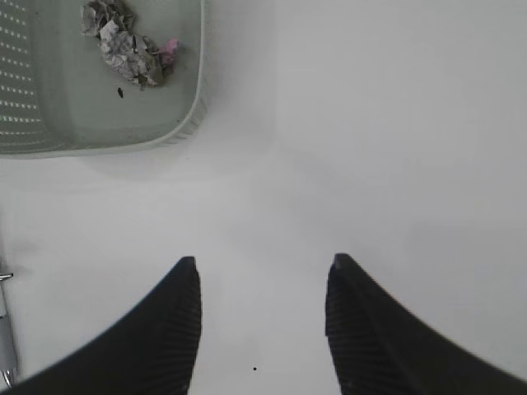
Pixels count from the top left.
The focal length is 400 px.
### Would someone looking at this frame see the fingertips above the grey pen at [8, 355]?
Yes.

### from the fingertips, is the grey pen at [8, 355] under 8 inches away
no

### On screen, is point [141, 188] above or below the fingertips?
Point [141, 188] appears above the fingertips in the photo.

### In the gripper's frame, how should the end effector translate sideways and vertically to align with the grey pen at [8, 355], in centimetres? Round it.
It's 19 centimetres left and 17 centimetres down in the gripper's frame.

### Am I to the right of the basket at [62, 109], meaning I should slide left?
yes

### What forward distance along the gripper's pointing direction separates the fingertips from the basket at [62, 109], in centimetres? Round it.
21 centimetres or so.

